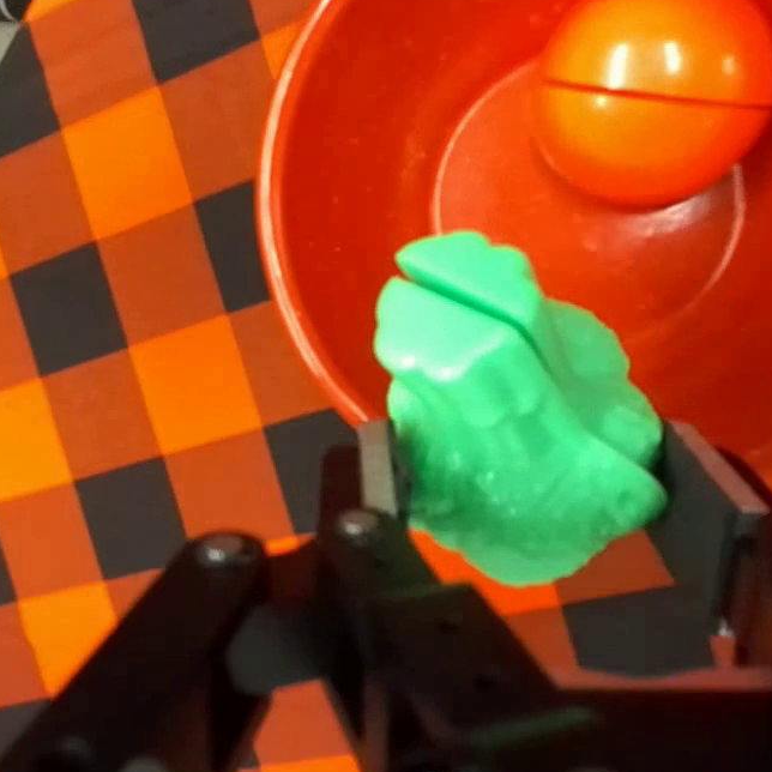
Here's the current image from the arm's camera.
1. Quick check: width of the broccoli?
0.044 m.
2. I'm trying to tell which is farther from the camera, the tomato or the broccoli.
The tomato.
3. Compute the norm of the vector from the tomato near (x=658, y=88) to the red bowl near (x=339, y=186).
0.088 m.
